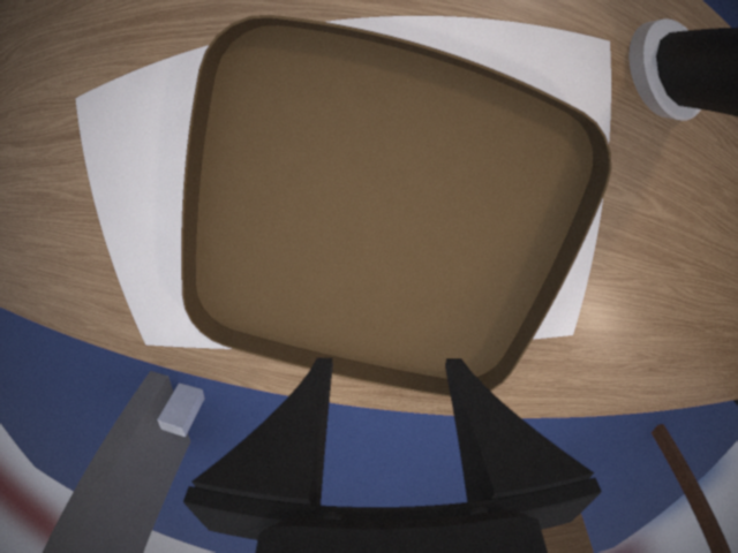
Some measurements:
The tray at pixel x=378, y=203 is located 14 cm from the end effector's fingertips.
The point at x=464, y=105 is located 18 cm from the end effector's fingertips.
The point at x=690, y=292 is located 40 cm from the end effector's fingertips.
The point at x=427, y=120 is located 17 cm from the end effector's fingertips.
